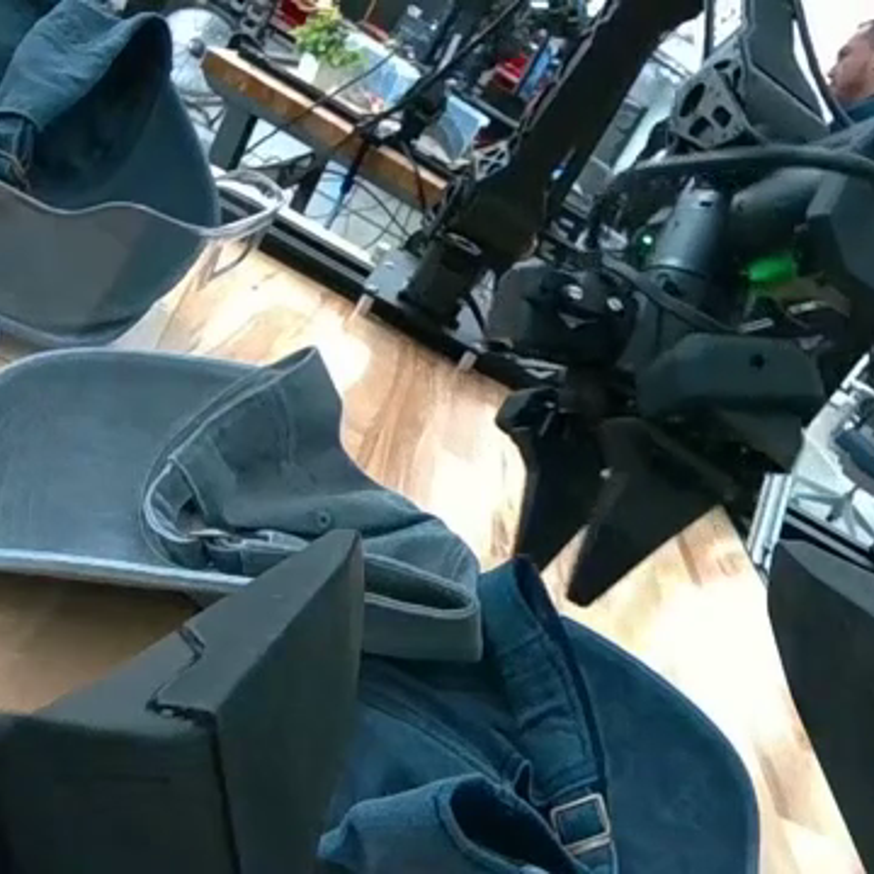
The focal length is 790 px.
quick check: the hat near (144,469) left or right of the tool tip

left

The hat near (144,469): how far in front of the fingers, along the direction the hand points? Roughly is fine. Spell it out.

twenty-one centimetres

